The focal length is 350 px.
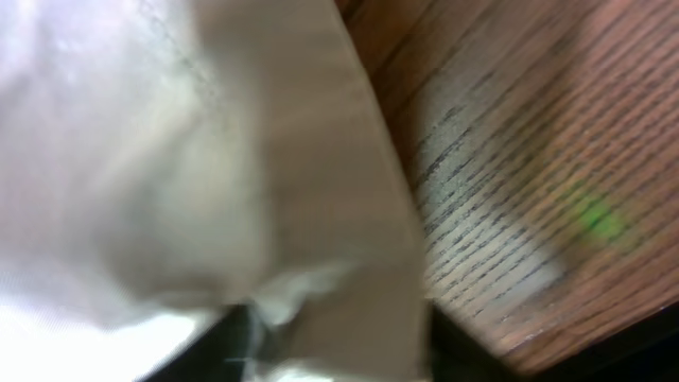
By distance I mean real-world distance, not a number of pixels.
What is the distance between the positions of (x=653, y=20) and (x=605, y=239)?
5.4 cm

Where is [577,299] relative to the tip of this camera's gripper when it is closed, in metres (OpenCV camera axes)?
(0.074, -0.001, 0.009)

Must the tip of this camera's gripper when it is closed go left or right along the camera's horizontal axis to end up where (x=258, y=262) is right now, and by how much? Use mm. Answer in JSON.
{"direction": "left", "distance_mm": 19}

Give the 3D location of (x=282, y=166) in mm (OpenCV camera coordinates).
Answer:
(-11, -5, 74)

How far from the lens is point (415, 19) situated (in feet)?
0.200

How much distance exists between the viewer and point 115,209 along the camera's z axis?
0.078 meters

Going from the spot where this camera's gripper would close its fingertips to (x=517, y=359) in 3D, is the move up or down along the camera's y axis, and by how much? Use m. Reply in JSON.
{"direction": "down", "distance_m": 0.024}

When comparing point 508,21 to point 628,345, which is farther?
point 628,345

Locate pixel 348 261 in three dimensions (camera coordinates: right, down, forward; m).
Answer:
(0.003, 0.018, 0.085)

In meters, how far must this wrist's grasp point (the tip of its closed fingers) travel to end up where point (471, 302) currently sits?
0.041

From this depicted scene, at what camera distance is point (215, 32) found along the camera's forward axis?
0.060m

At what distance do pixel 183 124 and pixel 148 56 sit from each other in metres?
0.013

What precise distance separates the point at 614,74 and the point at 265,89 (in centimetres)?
6.9

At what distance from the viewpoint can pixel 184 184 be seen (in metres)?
0.075

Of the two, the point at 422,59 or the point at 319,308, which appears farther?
the point at 319,308

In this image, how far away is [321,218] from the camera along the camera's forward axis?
0.263 feet

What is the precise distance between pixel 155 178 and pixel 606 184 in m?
0.104

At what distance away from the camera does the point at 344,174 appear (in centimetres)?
7.5

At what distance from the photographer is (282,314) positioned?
3.57 inches

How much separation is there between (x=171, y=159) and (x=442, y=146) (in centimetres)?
5.8

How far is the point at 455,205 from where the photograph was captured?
0.083 meters

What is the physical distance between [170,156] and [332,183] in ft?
0.114

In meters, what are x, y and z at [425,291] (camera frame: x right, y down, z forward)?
(0.025, 0.028, 0.096)

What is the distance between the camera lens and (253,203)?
3.08 inches

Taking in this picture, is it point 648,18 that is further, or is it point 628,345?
point 628,345
